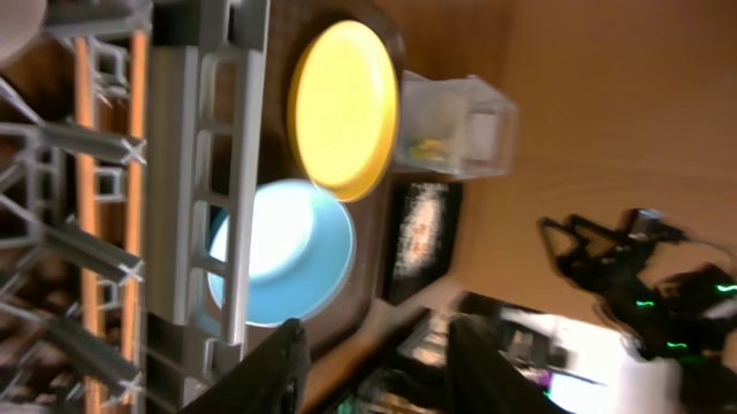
Question: Lateral offset, tool tip to the light blue bowl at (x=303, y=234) (centimetres)? Answer in JSON. Count right as positive.
Answer: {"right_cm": -6.9}

Question: How much more forward travel do the fingers need to be level with the light blue bowl (centimetres)? Answer in JSON.
Answer: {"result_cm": 25.8}

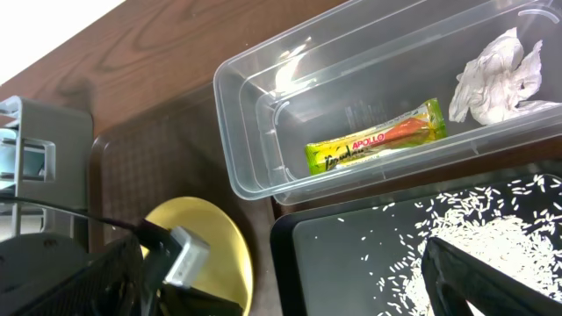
Question: Lateral offset, tool tip to the black tray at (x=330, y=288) (centimetres)? Answer in JSON. Use signs: + is right.
Answer: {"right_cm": 5.3}

Question: How much more forward travel do the fingers need to be level with the black tray (centimetres)? Answer in JSON.
Answer: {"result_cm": 13.8}

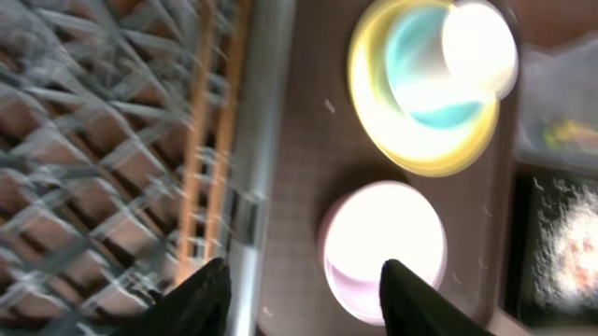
Question: Lateral offset, tool tip to the yellow plate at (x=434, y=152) (centimetres)? Answer in JSON. Count right as positive.
Answer: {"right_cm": 14.4}

Question: How much more forward travel do the fingers need to be level with the yellow plate (centimetres)? Answer in JSON.
Answer: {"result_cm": 23.0}

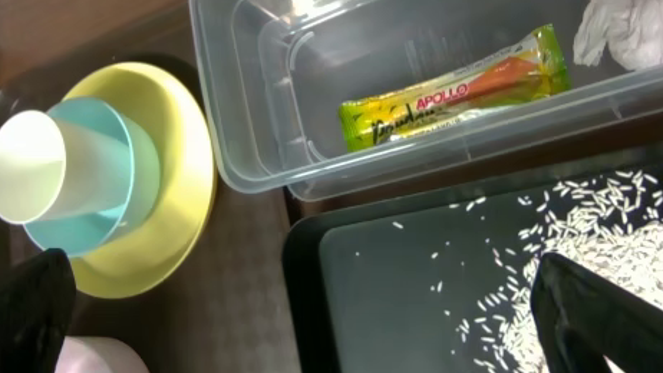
Question: Lateral offset, tool tip to the light blue bowl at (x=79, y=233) (centimetres)? Answer in JSON. Positive means right.
Answer: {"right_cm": -16.8}

Question: How much more forward travel do the fingers need to be level with the light blue bowl (centimetres)? Answer in JSON.
Answer: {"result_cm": 21.5}

